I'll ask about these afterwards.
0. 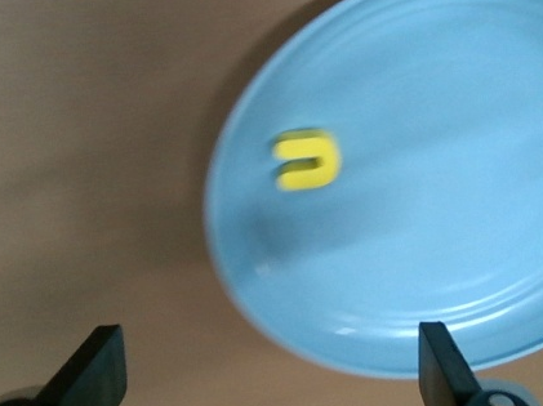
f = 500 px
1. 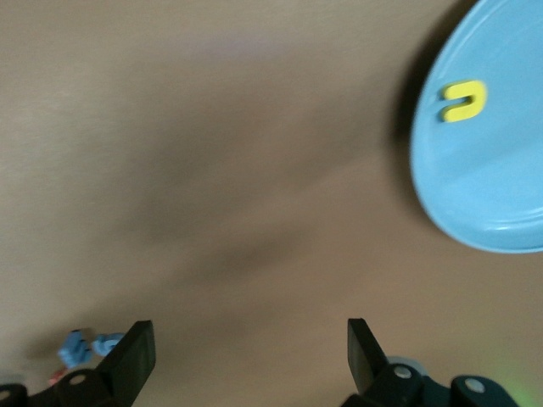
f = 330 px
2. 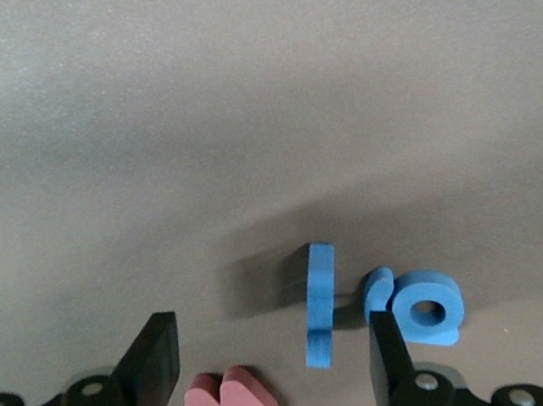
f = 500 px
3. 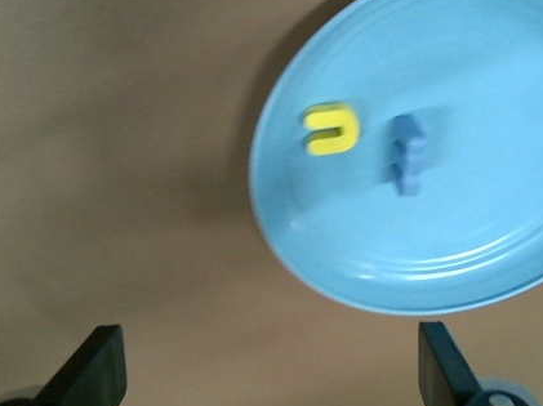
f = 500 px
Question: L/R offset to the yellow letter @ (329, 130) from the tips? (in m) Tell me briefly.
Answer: 0.023 meters right, more or less.

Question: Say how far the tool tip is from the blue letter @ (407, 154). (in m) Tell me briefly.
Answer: Close to 0.112 meters.

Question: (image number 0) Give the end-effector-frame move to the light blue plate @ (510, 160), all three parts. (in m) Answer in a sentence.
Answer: The light blue plate @ (510, 160) is 0.099 meters right, 0.049 meters up and 0.054 meters forward.

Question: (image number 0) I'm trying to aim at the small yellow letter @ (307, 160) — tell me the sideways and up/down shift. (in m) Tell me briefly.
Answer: 0.012 meters right and 0.050 meters up.

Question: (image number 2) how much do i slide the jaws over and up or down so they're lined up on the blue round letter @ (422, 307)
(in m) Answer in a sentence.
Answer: That's 0.051 meters right and 0.005 meters up.

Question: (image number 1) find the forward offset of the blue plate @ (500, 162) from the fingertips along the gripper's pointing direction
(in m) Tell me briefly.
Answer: About 0.076 meters.

